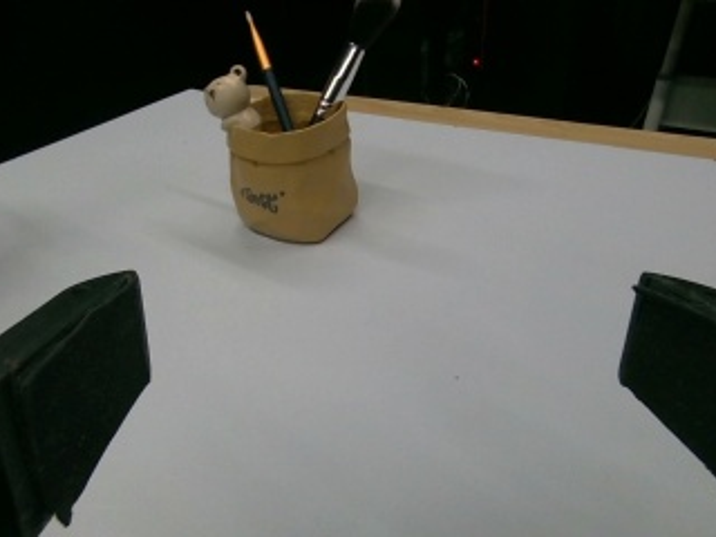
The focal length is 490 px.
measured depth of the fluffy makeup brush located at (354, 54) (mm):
288
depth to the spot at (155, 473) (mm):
191
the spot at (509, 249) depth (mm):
291
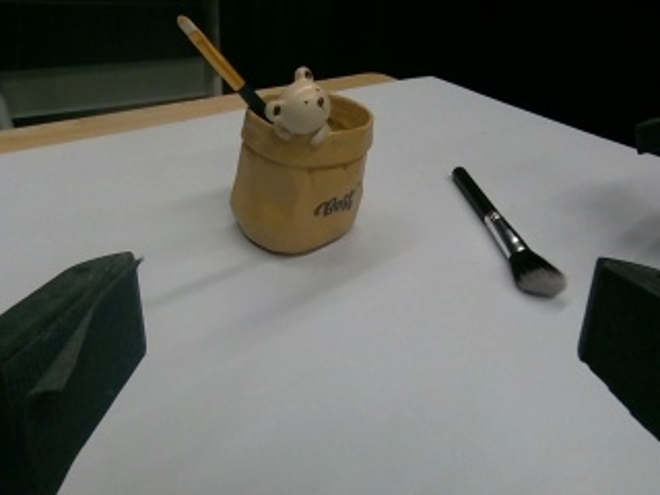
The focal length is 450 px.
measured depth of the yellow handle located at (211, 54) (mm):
224
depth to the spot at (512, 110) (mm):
564
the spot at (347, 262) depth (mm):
276
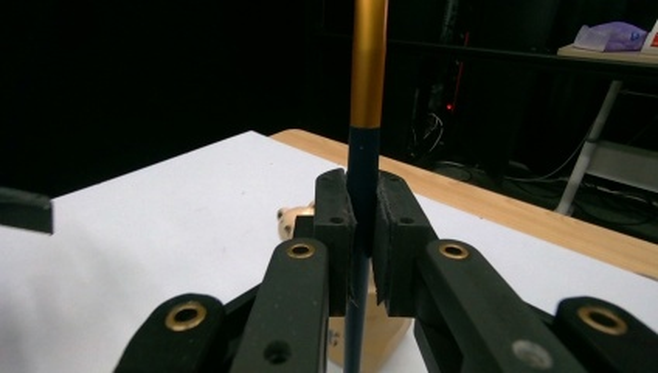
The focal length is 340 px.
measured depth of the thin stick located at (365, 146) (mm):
87
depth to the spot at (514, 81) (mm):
1444
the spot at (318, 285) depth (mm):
60
